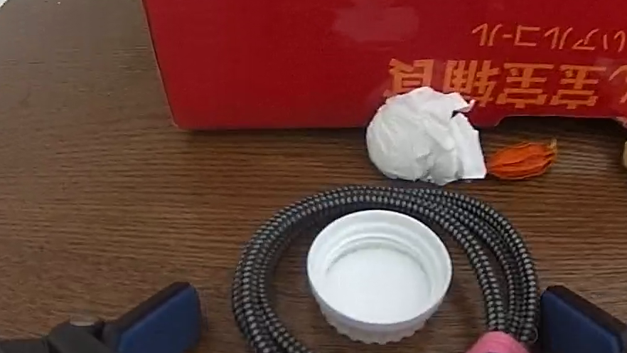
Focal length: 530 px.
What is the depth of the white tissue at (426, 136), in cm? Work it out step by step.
Actual size: about 4.0 cm
Endpoints: (367, 145), (475, 129)
Size in pixels = sqrt((475 - 367)^2 + (145 - 129)^2) = 109 px
Depth = focal length * actual size / size in pixels = 530 * 4.0 / 109 = 19.4 cm
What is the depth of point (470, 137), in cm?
18.6
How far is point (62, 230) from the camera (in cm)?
17.6
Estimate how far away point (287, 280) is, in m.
0.17
